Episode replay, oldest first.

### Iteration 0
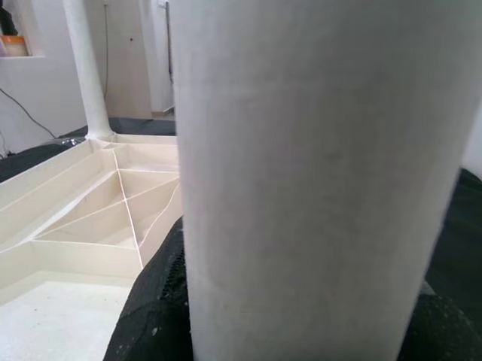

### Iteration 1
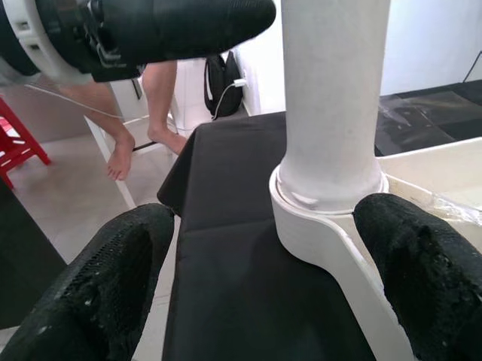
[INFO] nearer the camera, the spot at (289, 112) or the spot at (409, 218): the spot at (409, 218)
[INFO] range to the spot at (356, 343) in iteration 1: 197mm
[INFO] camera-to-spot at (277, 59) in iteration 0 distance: 45mm
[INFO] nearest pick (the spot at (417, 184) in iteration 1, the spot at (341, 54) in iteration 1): the spot at (341, 54) in iteration 1
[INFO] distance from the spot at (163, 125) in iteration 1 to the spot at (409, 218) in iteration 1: 1337mm
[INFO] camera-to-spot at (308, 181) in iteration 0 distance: 51mm
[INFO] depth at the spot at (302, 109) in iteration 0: 47mm
